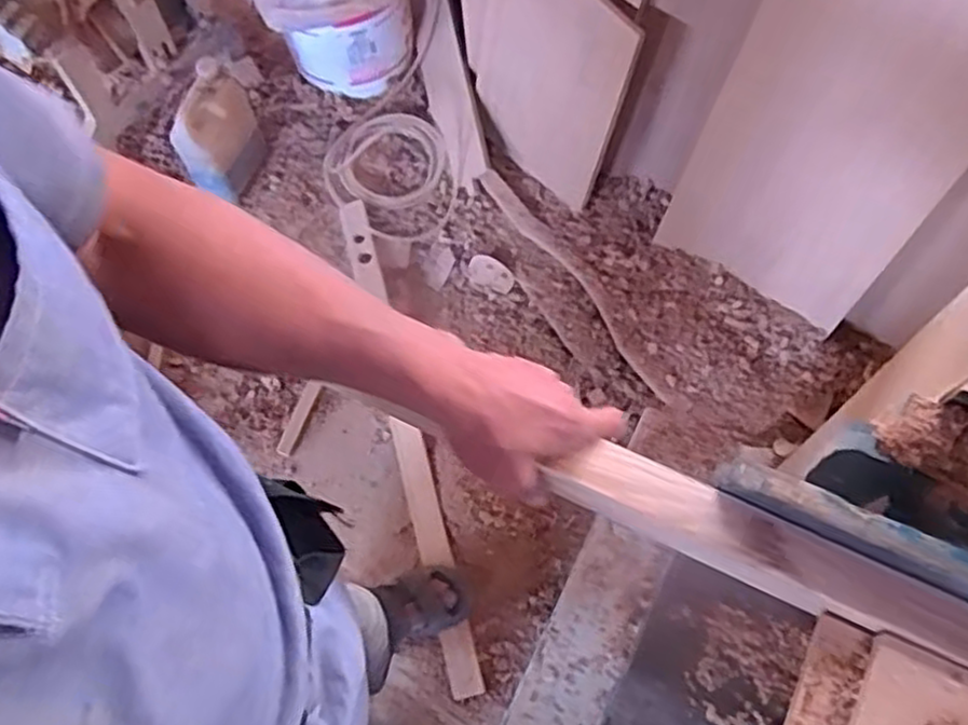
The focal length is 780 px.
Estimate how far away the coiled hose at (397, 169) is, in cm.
161.0
